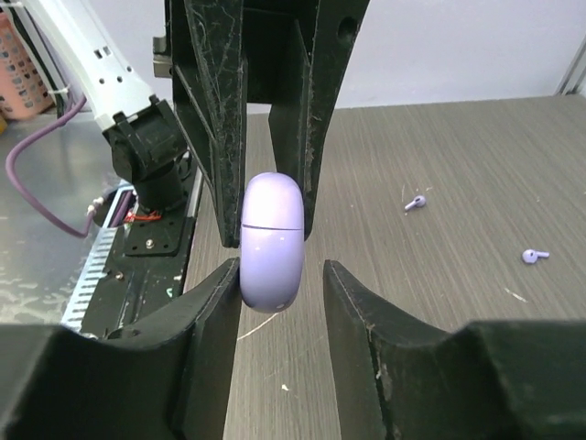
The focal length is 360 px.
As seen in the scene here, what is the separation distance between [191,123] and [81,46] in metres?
0.293

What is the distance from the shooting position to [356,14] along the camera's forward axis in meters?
0.123

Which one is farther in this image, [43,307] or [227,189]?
[43,307]

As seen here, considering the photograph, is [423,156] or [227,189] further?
[423,156]

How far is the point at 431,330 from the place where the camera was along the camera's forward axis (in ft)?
0.247

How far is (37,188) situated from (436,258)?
59.4cm

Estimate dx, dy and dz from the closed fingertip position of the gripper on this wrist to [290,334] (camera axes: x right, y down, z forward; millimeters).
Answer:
(5, 96, 225)

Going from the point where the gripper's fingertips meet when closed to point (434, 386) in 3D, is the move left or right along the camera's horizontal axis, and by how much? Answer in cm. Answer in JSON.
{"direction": "right", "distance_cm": 2.0}

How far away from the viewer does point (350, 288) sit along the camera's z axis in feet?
0.354

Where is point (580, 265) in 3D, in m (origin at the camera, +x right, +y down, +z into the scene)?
(0.339, 0.048, 0.413)

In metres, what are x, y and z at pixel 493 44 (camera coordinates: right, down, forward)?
(0.377, -0.331, 0.655)

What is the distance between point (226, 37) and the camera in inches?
4.52

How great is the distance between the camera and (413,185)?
1.711 feet

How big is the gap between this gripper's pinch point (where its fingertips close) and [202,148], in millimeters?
62

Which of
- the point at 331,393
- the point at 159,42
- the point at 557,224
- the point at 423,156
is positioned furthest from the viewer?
the point at 423,156

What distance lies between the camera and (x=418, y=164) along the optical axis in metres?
0.555

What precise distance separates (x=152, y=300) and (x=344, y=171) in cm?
32.6

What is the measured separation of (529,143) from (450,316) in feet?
1.227

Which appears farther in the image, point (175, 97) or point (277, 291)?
point (175, 97)

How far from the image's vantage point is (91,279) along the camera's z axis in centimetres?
43.2

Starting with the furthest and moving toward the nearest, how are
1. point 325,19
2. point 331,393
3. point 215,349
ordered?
point 331,393, point 325,19, point 215,349

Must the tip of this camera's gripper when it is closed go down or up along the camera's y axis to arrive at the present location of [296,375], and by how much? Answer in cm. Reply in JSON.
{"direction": "down", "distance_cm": 12.8}

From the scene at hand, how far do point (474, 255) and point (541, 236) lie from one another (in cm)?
9.5

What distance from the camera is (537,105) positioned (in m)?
0.655

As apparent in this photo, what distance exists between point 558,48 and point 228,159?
2.661 feet

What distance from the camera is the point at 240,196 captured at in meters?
0.134

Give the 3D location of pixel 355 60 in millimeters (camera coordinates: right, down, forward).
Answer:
(125, -304, 663)
